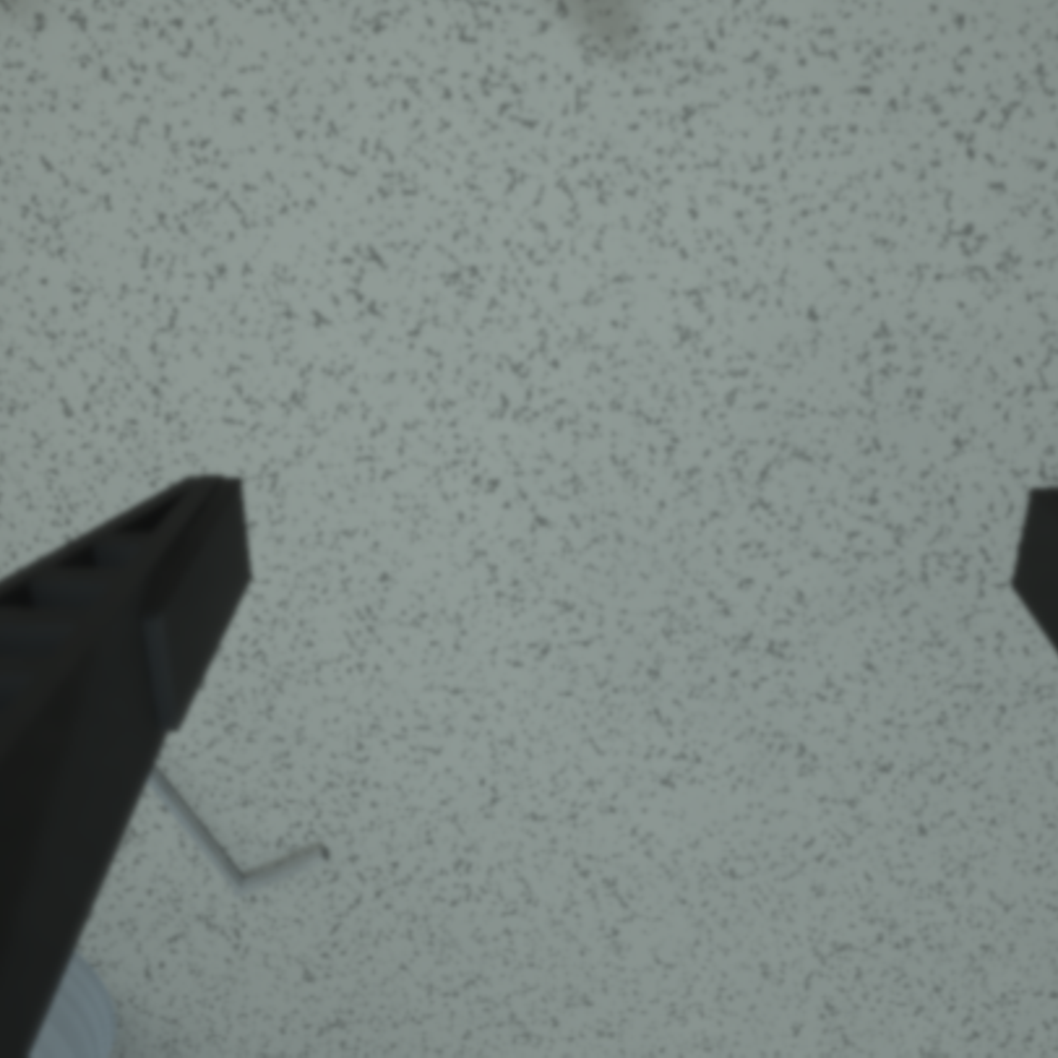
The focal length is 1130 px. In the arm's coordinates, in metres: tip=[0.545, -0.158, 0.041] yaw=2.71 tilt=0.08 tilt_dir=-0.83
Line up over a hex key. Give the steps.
Hex key: at (220, 853)
Going straight down, the gripper lands at: (644, 295)
Offset right in the image ≈ -0.102 m
Offset up in the image ≈ -0.151 m
Image right, in the arm's axes = (cos(yaw), sin(yaw)) = (cos(2.71), sin(2.71)) = (-0.908, 0.418)
Image up, in the arm's axes = (-sin(yaw), cos(yaw)) = (-0.418, -0.908)
Move = offset right × image right + offset up × image up = -0.102 × (-0.908, 0.418) + (-0.151) × (-0.418, -0.908) = (0.156, 0.094) m
Target = tip + move = (0.545, -0.158) + (0.156, 0.094) = (0.701, -0.064) m
Distance to move = √(0.156² + 0.094²) = 0.182 m
Lined up to begin with (within 0.02 m)? 0.182 ≥ 0.02, so no
